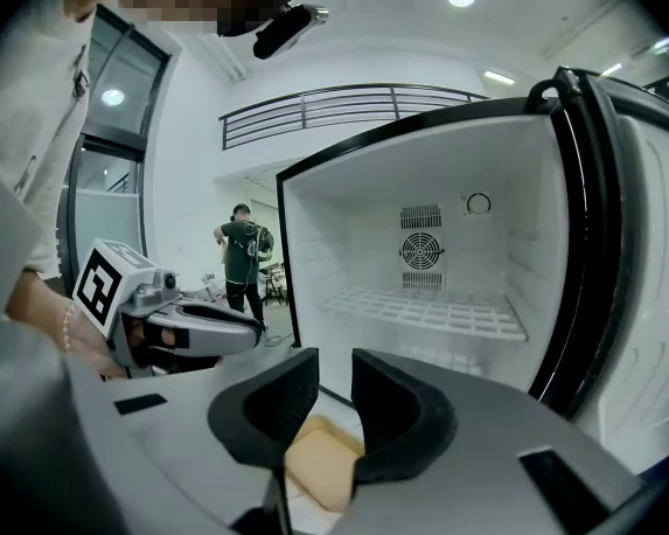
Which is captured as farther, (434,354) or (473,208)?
(434,354)

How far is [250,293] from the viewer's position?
6.961 ft

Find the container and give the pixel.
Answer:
(325,467)

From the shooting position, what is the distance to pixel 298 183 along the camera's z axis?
0.949ft

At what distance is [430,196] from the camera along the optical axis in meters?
0.33

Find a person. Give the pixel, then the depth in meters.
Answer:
(243, 255), 1.899 meters

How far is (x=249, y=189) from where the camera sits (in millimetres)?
3613

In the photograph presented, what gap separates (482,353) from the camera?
11.70 inches

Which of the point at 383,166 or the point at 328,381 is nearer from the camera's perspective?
the point at 383,166

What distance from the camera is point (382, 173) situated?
10.36 inches

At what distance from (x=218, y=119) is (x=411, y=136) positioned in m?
4.06

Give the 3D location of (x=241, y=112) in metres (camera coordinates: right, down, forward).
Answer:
(-1.710, -2.836, 2.343)

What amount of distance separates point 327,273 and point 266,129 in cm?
331.2

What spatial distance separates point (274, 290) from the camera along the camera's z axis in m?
3.80

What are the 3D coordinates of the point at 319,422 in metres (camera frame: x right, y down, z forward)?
(-0.027, 0.283, 0.261)

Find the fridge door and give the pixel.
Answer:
[646, 298]

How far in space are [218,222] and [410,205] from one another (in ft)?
10.87

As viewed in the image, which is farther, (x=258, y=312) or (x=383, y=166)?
(x=258, y=312)

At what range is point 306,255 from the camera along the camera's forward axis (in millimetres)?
341

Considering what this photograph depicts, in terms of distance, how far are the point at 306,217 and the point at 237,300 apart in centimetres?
205.4
